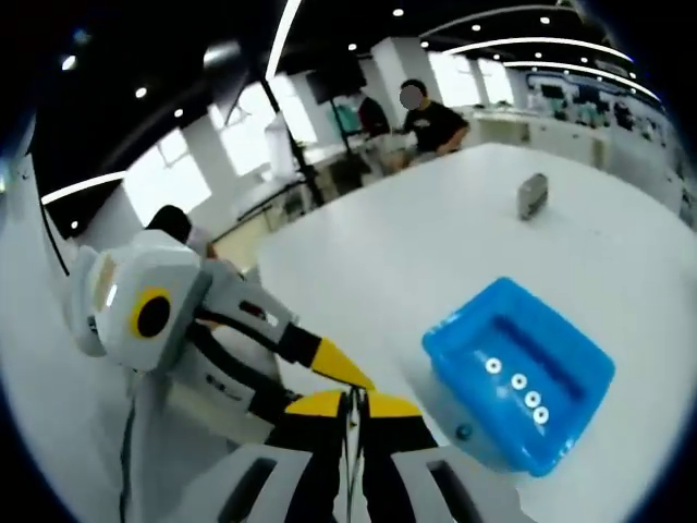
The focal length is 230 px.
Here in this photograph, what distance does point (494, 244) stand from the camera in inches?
12.98

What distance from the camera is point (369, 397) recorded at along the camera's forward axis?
0.095 m

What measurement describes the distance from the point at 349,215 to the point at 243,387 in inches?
21.22

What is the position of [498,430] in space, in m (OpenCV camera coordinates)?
(0.112, 0.117, 0.121)

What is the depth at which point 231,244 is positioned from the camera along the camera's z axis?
130.77 inches

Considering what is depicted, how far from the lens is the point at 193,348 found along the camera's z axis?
11.6 centimetres

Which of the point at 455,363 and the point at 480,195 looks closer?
the point at 455,363

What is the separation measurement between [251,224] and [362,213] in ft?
12.071

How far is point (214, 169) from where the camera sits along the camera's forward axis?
10.211 ft

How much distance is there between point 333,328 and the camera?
316 mm

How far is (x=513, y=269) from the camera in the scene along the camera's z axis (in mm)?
278

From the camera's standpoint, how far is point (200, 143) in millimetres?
2777

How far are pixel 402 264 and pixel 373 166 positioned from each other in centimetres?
201.6

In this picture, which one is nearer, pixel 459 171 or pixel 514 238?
pixel 514 238

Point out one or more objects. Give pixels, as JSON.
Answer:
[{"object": "slim metal tweezers", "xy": [351, 435]}]

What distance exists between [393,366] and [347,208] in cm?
50.1

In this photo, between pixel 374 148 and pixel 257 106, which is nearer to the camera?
pixel 374 148

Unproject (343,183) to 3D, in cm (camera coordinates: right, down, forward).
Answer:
(-9.2, -109.7, 250.4)
